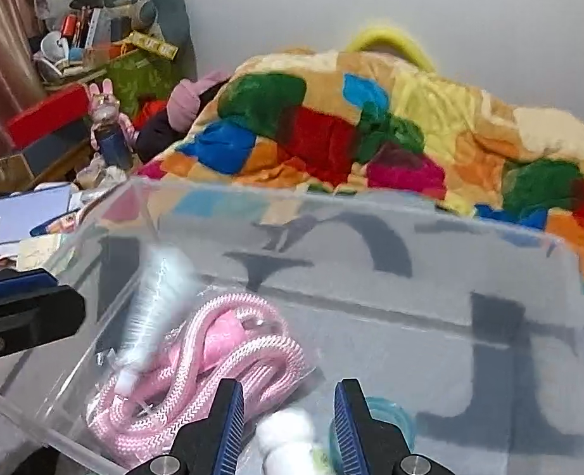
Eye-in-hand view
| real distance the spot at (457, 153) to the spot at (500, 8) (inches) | 39.4 |
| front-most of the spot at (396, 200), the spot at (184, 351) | spot at (184, 351) |
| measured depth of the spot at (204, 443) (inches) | 3.1 |
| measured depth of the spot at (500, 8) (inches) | 45.3 |
